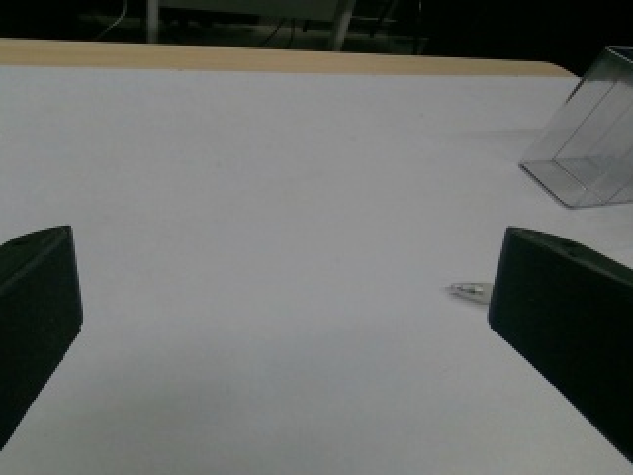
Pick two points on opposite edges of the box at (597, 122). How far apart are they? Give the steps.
Real span ≈ 11.1 cm
Edge pixels: (597, 58), (597, 204)
Span in pixels = 204 - 58 = 146 px
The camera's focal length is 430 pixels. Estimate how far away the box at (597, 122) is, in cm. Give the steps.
Distance = focal length · real span / span in pixels = 430 · 11.1 / 146 = 32.7 cm
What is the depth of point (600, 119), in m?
0.303
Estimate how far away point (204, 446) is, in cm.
16.7
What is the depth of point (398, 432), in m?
0.185
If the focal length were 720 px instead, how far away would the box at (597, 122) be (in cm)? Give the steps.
Distance = focal length · real span / span in pixels = 720 · 11.1 / 146 = 54.7 cm
